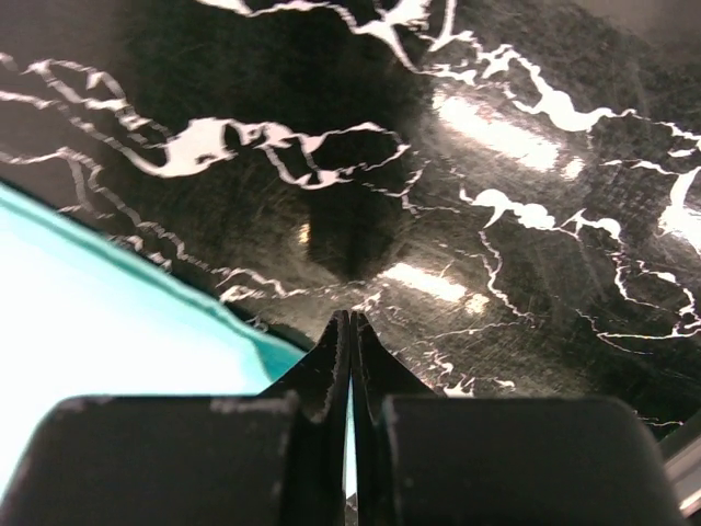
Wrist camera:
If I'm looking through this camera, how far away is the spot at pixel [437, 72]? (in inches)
Looks like 4.9 inches.

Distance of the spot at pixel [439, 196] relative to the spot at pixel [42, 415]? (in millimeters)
Around 212 millimeters.

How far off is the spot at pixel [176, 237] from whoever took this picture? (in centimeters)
It's about 15.5 centimeters away.

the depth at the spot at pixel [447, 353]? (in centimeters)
About 17.6 centimeters from the camera.

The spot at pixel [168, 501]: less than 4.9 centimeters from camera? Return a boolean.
True

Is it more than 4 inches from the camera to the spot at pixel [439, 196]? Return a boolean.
True

